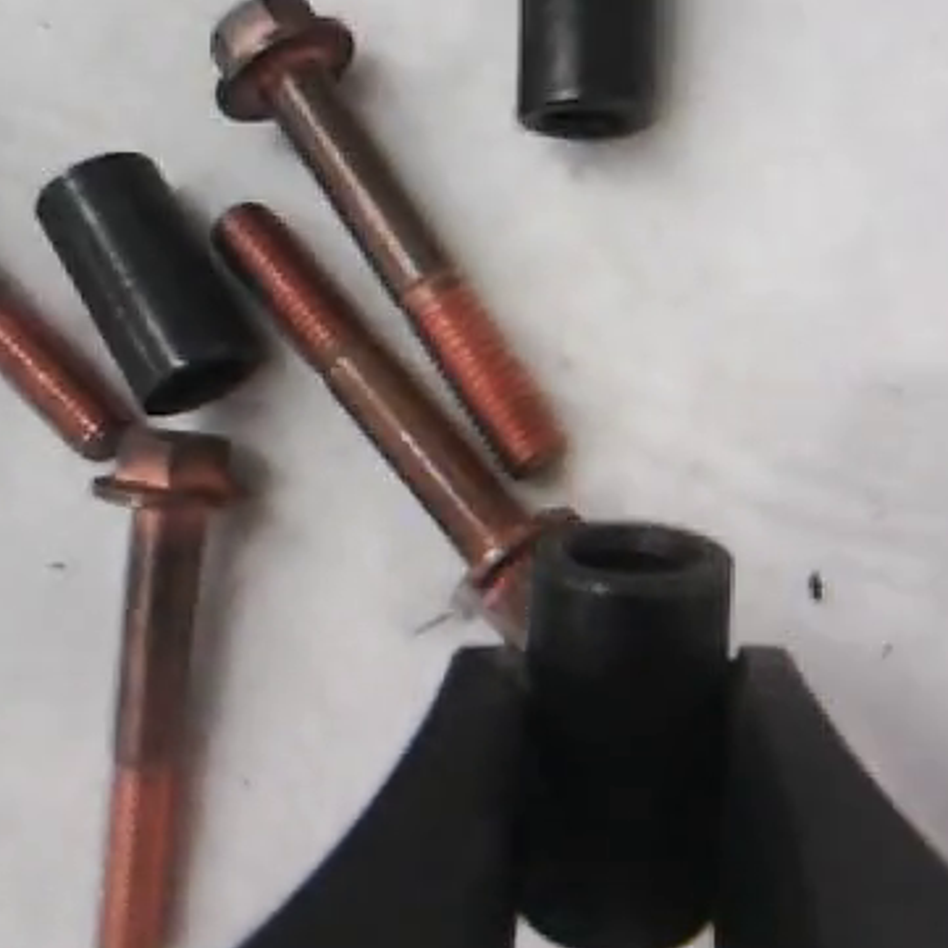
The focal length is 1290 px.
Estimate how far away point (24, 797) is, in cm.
21.0
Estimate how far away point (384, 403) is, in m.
0.189
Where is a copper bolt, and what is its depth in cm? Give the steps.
Location: (279, 53)
Edges: (237, 9), (551, 407)
Apparent size = √((551 − 237)² + (407 − 9)²) = 507 px
Real size ≈ 7.6 cm
Depth = focal length × real size ÷ apparent size = 1290 × 7.6 ÷ 507 = 19.3 cm
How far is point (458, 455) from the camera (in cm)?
18.8
